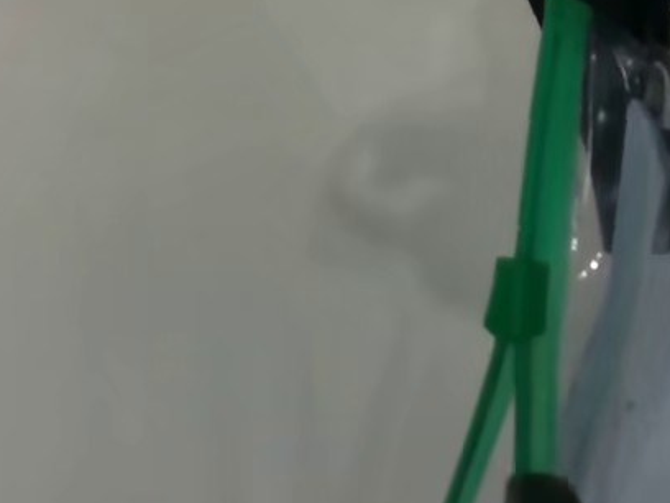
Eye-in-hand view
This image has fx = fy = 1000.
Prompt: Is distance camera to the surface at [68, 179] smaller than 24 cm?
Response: No

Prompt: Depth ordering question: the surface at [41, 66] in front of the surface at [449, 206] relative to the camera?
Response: No

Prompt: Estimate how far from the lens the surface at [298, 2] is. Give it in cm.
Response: 35.5

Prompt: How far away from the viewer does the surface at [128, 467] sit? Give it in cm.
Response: 32.3

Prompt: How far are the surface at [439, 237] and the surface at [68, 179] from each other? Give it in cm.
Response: 13.6

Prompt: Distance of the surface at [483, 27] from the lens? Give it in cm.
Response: 33.1

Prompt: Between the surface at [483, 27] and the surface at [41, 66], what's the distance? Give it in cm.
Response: 16.1

